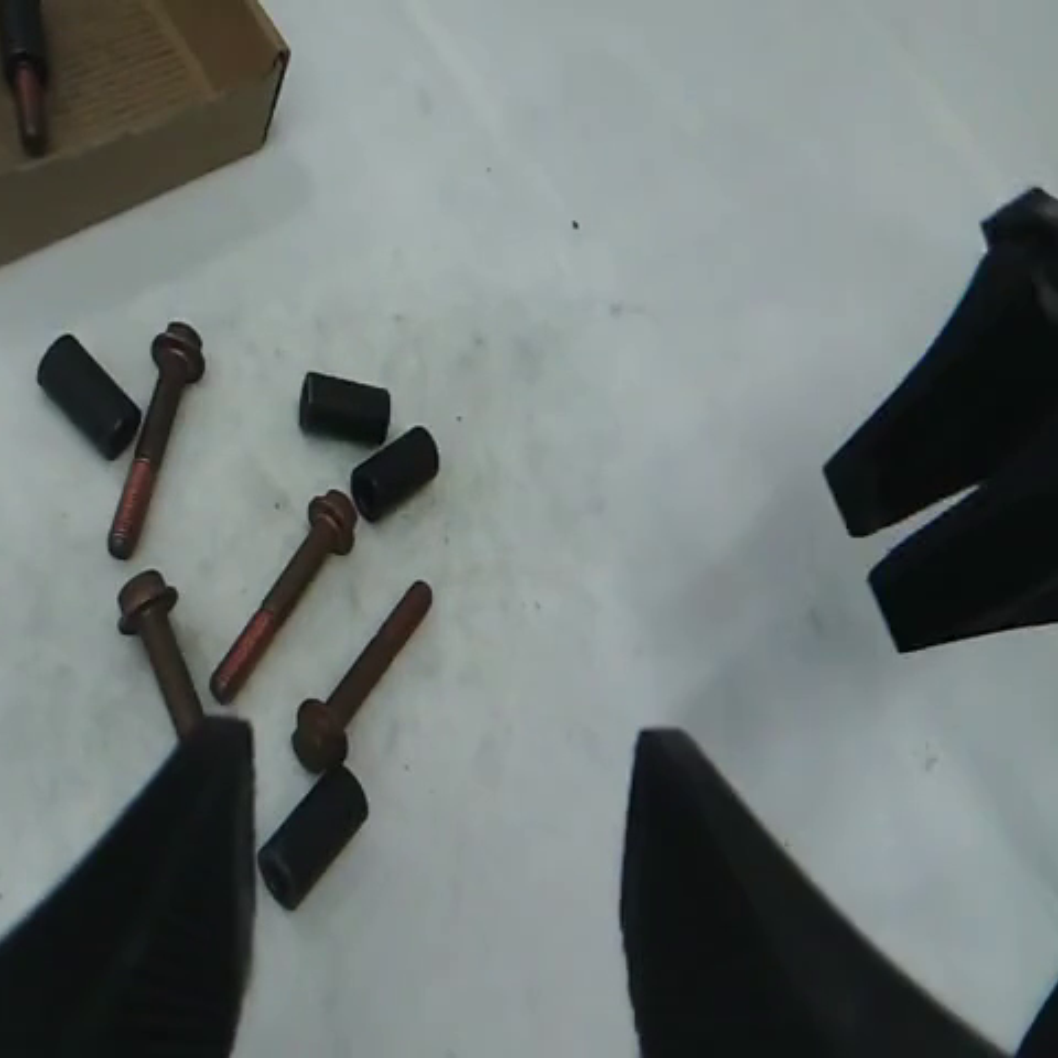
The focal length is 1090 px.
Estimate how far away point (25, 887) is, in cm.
8.6
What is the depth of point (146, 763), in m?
0.11
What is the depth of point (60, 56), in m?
0.35
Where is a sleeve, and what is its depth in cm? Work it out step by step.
Position in the image: (311, 834)
Edges: (269, 889), (358, 782)
Size in the image = sqrt((358 - 269)**2 + (889 - 782)**2) = 139 px
Actual size ~ 3.4 cm
Depth = focal length * actual size / size in the image = 1090 * 3.4 / 139 = 26.7 cm
